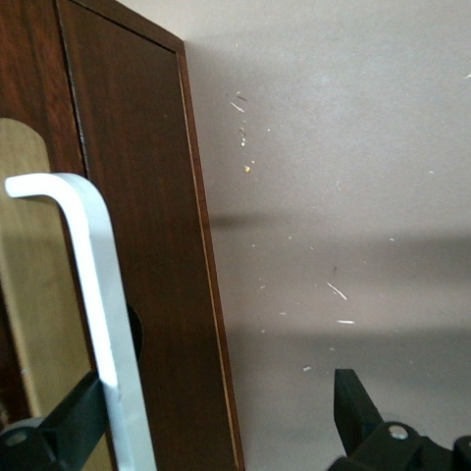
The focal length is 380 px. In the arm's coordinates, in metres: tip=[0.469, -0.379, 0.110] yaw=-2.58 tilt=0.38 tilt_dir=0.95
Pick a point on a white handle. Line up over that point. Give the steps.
White handle: pixel (81, 203)
Where the gripper would land: (289, 291)
Offset right in the picture ≈ -0.034 m
Offset up in the picture ≈ 0.082 m
Picture right, in the arm's axes = (cos(yaw), sin(yaw)) = (cos(-2.58), sin(-2.58)) = (-0.846, -0.533)
Picture up, in the arm's axes = (-sin(yaw), cos(yaw)) = (0.533, -0.846)
Move = offset right × picture right + offset up × picture up = -0.034 × (-0.846, -0.533) + 0.082 × (0.533, -0.846) = (0.072, -0.051) m
Target = tip + move = (0.469, -0.379) + (0.072, -0.051) = (0.541, -0.430) m
Distance to move = √(0.072² + (-0.051)²) = 0.088 m
Lined up already (within 0.02 m)? 0.088 ≥ 0.02, so no
